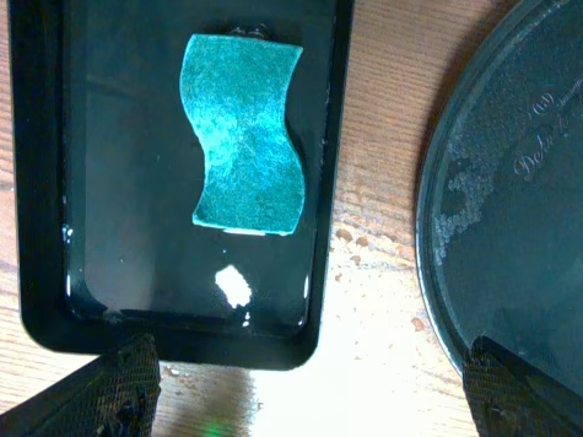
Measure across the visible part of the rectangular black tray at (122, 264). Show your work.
Actual span ≈ 19.0 cm
Edge pixels: (16, 182), (333, 182)
Span in the image = 333 - 16 = 317 px
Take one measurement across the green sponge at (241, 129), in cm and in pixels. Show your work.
Actual span ≈ 11.3 cm
Edge pixels: (240, 37), (244, 232)
Span in the image = √((244 - 240)² + (232 - 37)²) = 195 px
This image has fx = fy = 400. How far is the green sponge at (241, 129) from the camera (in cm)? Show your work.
Distance from the camera = focal length · actual span / span in the image = 400 · 11.3 / 195 = 23.2 cm
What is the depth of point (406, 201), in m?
0.28
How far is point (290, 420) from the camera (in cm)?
30.8
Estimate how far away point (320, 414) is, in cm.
30.7
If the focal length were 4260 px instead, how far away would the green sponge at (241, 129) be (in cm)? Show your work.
Distance from the camera = focal length · actual span / span in the image = 4260 · 11.3 / 195 = 246.9 cm
